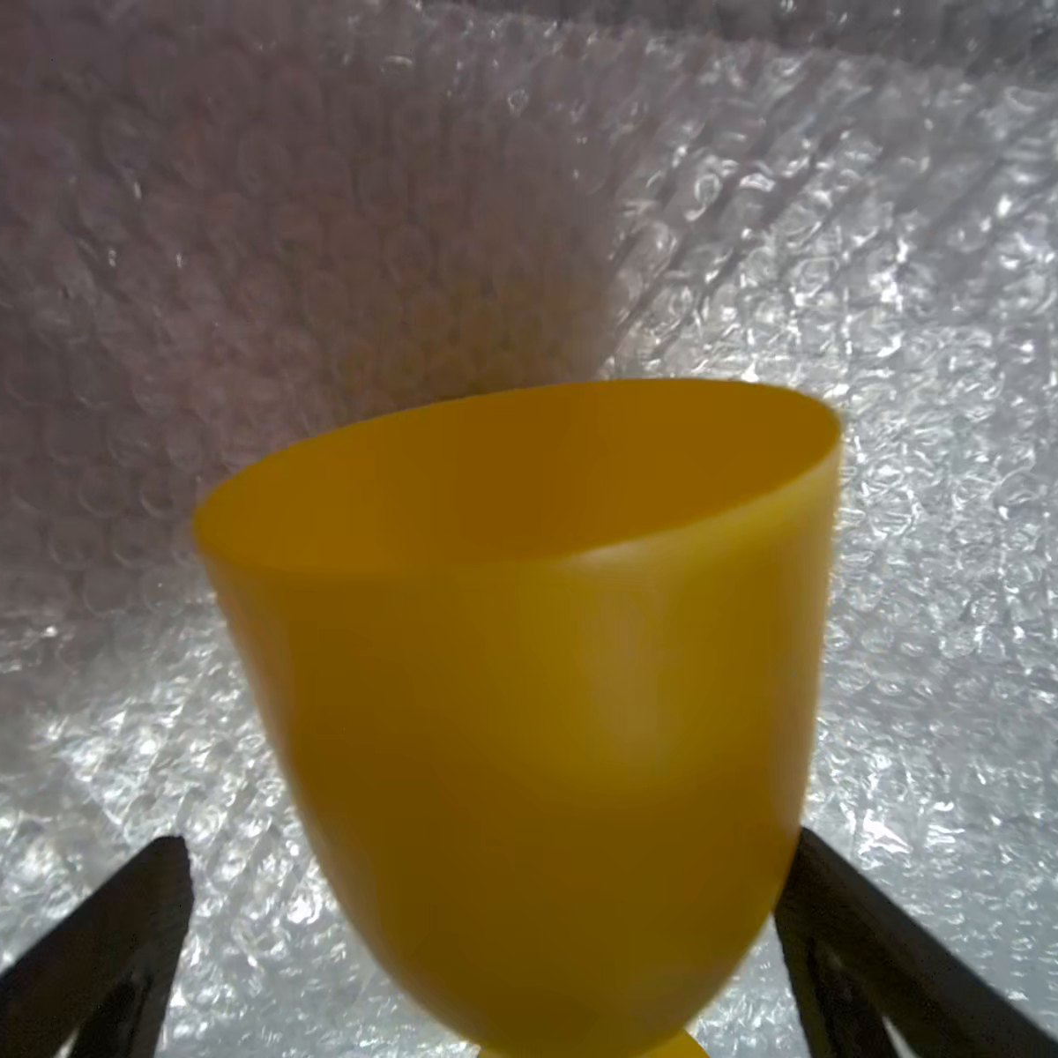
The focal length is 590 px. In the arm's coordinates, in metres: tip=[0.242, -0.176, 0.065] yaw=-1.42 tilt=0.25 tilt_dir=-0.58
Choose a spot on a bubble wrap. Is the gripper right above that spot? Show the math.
Bubble wrap: pixel (42, 251)
Where the gripper would land: (445, 686)
Gap right in the image ≈ -0.069 m
Gap up in the image ≈ 0.089 m
Image right, in the arm's axes = (cos(yaw), sin(yaw)) = (cos(-1.42), sin(-1.42)) = (0.150, -0.989)
Image up, in the arm's axes = (-sin(yaw), cos(yaw)) = (0.989, 0.150)
Move = gap right × image right + gap up × image up = -0.069 × (0.150, -0.989) + 0.089 × (0.989, 0.150) = (0.078, 0.082) m
Target = tip + move = (0.242, -0.176) + (0.078, 0.082) = (0.320, -0.094) m
Distance to move = √(0.078² + 0.082²) = 0.113 m
Lined up (within 0.02 m)? 0.113 ≥ 0.02, so no
